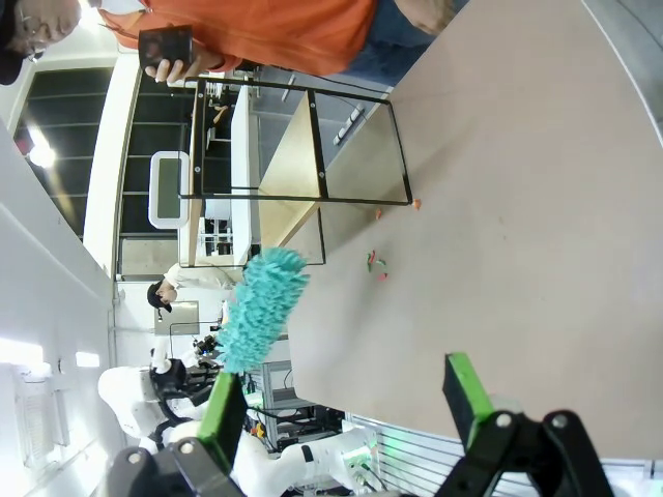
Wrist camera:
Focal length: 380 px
**Question:** Compared to the spot at pixel (490, 467), how much farther from the lens is the spot at pixel (35, 113)?
A. 35 feet
B. 7 feet
C. 16 feet
D. 77 feet
**Answer:** C. 16 feet

**Question:** Let me know the depth of the spot at pixel (77, 407).
A. 15 feet
B. 11 feet
C. 22 feet
D. 7 feet
**Answer:** B. 11 feet

**Question:** The spot at pixel (261, 381) is how far from the camera?
A. 12 feet
B. 8 feet
C. 5 feet
**Answer:** B. 8 feet

**Question:** I want to know how far the spot at pixel (177, 122) is from the camera.
A. 21 feet
B. 29 feet
C. 15 feet
D. 42 feet
**Answer:** A. 21 feet

**Question:** Distance of the spot at pixel (392, 23) from the lens in feet? A rough figure will do.
**Answer:** 2 feet

